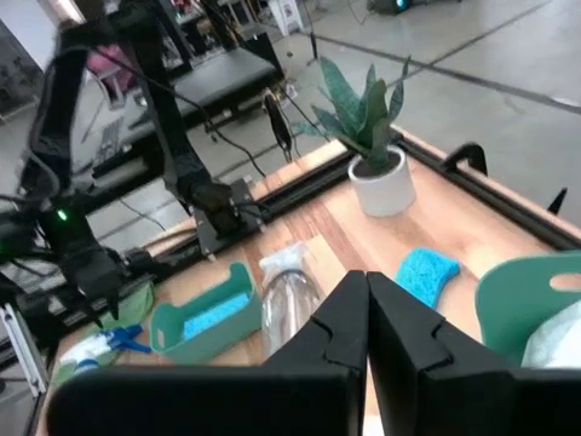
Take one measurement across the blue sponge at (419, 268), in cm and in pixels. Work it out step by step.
Physical size: about 6.3 cm
Opposite edges: (405, 259), (444, 285)
Apparent size = sqrt((444 - 405)^2 + (285 - 259)^2) = 47 px
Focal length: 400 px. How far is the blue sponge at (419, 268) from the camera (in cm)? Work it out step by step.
Distance from the camera = focal length * physical size / apparent size = 400 * 6.3 / 47 = 53.6 cm
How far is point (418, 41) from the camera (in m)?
3.90
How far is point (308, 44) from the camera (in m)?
5.14
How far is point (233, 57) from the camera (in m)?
1.31
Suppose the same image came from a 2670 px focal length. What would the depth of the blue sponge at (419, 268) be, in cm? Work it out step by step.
Distance from the camera = focal length * physical size / apparent size = 2670 * 6.3 / 47 = 357.9 cm
